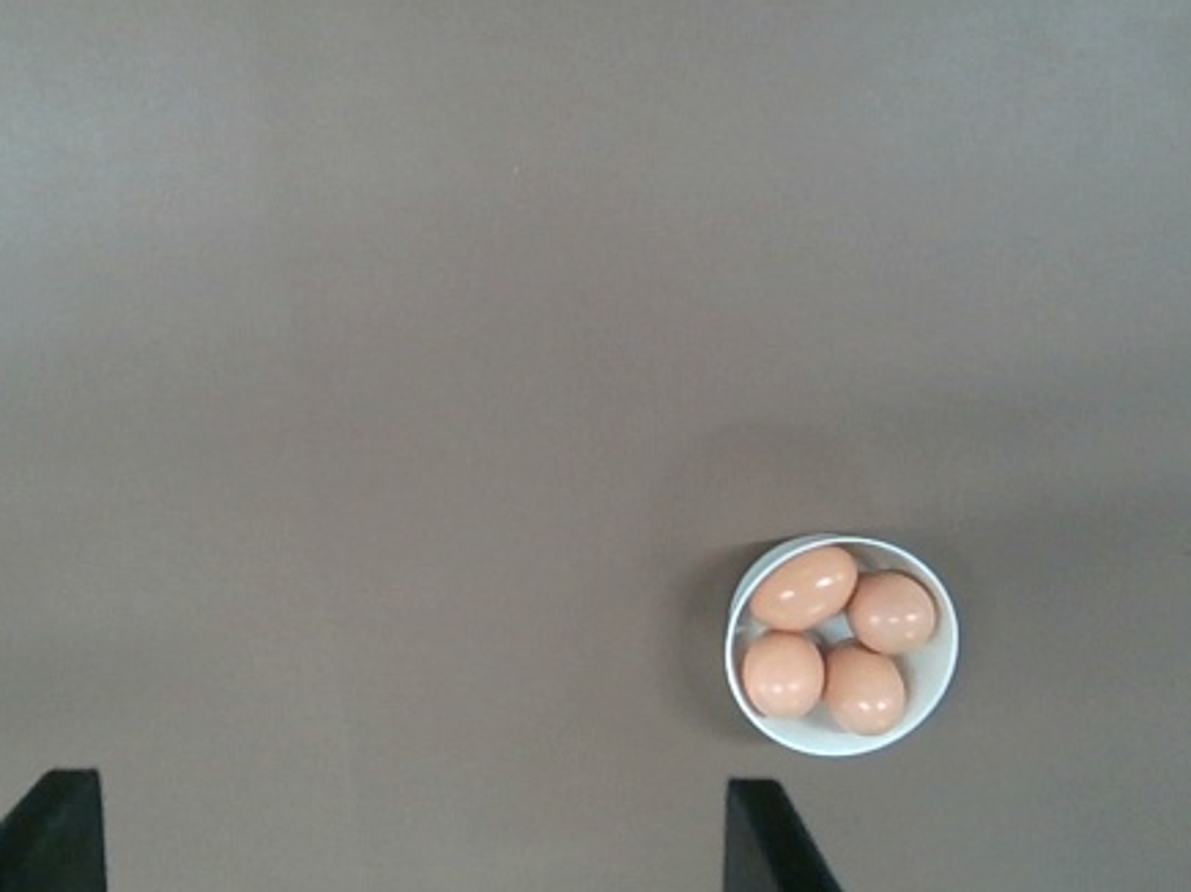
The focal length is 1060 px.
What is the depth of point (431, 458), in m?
0.574
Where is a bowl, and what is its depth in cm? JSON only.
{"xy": [929, 669], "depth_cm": 55.0}
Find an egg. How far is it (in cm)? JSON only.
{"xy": [806, 589], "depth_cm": 54.0}
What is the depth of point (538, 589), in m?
0.586
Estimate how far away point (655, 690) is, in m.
0.595
